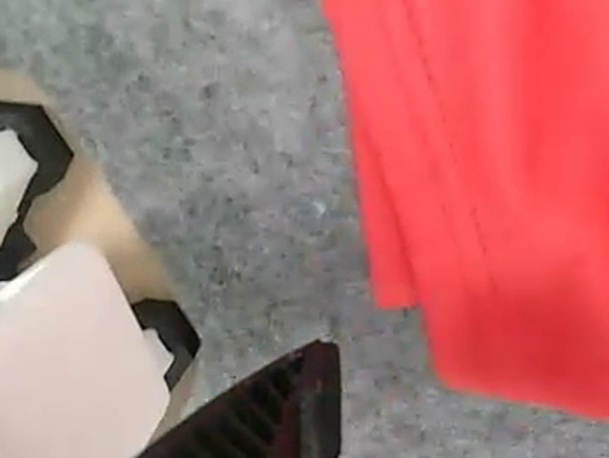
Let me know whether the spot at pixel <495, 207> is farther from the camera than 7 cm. yes
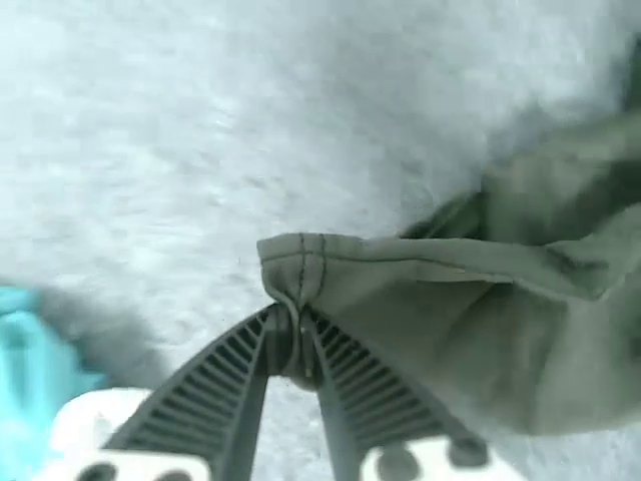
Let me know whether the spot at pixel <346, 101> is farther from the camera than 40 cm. no
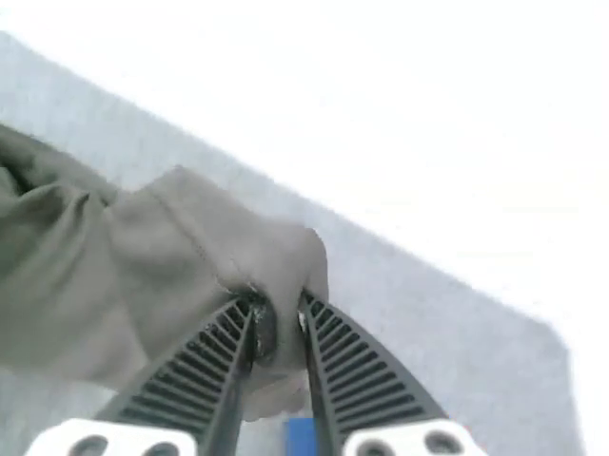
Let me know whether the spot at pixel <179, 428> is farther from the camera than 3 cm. yes
